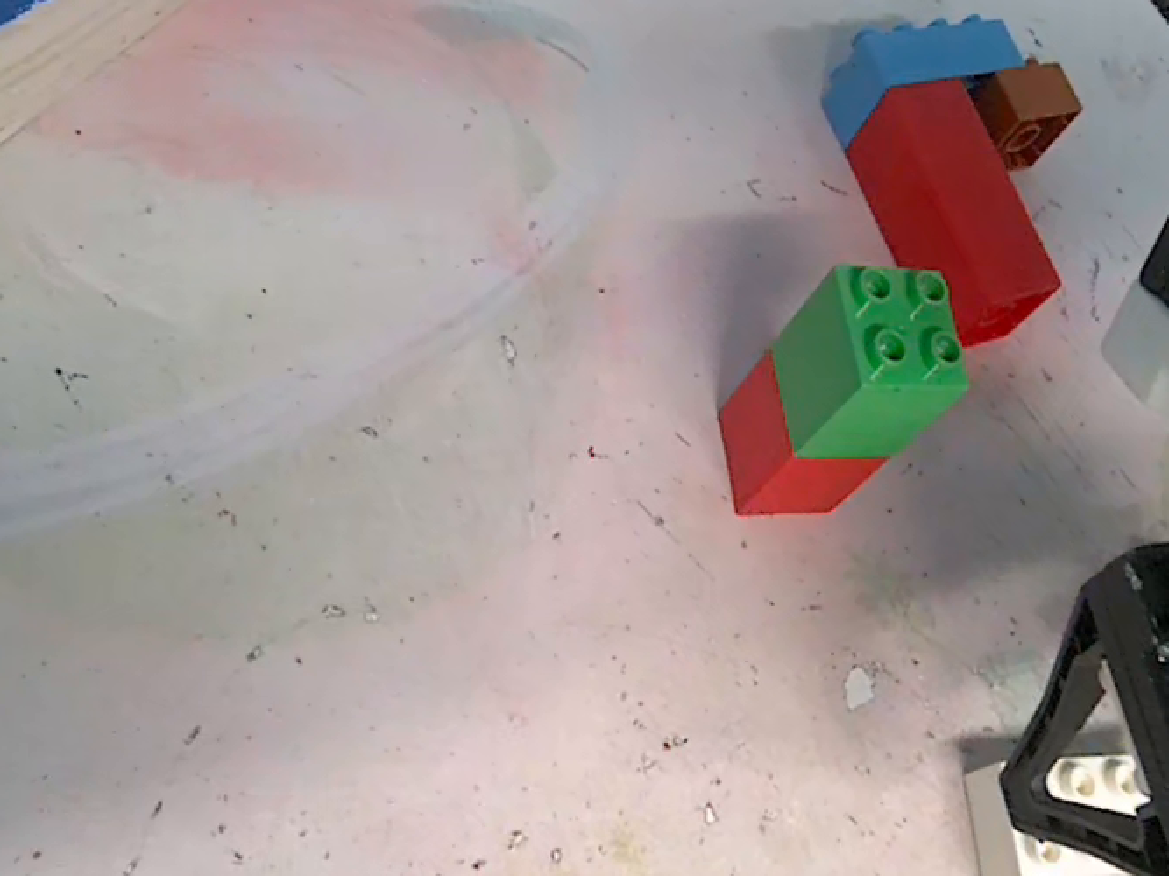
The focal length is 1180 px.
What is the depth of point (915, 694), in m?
0.349
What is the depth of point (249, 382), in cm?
30.6
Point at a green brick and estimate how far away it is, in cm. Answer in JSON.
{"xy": [875, 377], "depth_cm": 28.6}
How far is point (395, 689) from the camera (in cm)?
29.5
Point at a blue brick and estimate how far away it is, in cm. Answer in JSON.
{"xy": [956, 49], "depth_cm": 40.0}
